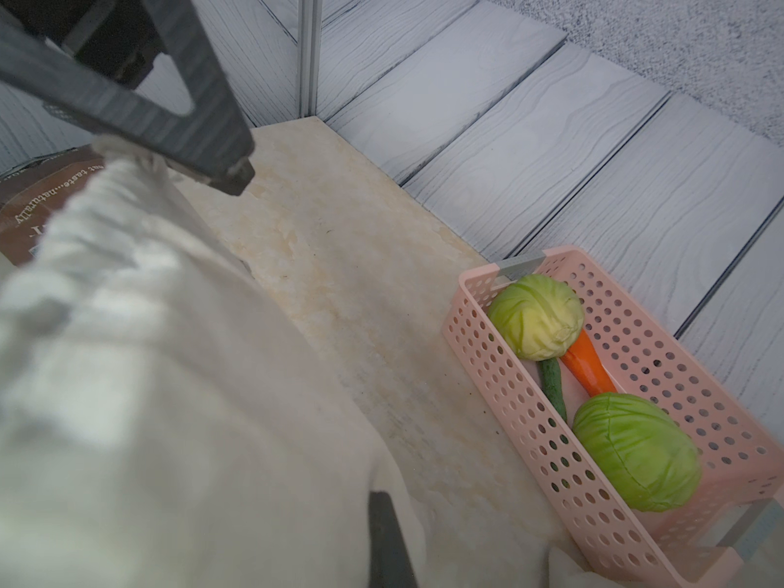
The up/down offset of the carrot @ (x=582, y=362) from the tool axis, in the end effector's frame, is 13 centimetres down.
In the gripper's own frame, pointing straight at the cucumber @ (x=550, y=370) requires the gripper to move down.
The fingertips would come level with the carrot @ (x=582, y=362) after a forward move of 26 centimetres.
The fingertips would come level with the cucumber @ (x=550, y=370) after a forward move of 24 centimetres.
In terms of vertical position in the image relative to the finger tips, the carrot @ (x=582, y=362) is further up.
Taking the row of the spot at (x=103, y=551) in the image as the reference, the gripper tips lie above it.
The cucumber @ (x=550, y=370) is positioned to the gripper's right.
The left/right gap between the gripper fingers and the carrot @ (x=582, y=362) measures 26 centimetres right.
